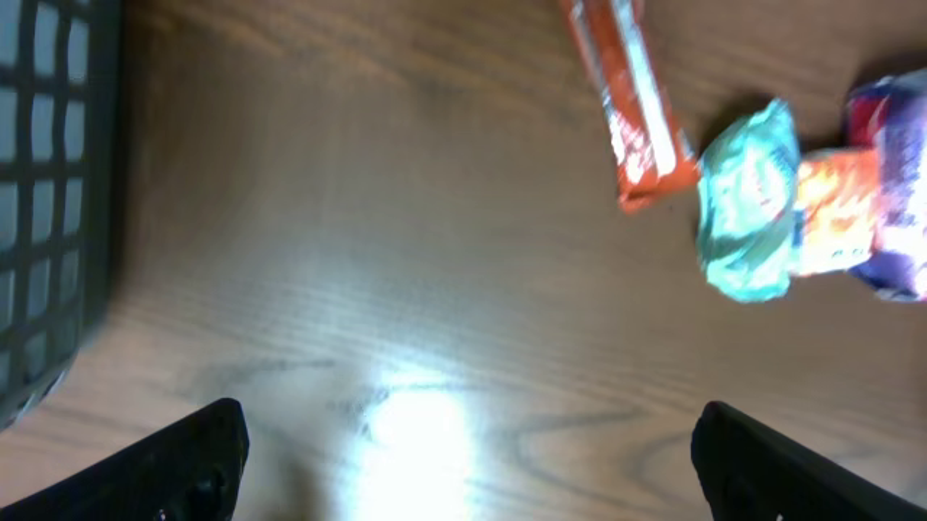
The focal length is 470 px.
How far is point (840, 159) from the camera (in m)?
0.279
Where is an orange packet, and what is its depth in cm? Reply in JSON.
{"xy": [837, 172], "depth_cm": 27.7}
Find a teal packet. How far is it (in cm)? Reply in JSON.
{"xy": [751, 159], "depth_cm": 26.6}
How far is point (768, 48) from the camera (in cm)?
29.5
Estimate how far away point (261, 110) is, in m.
0.278
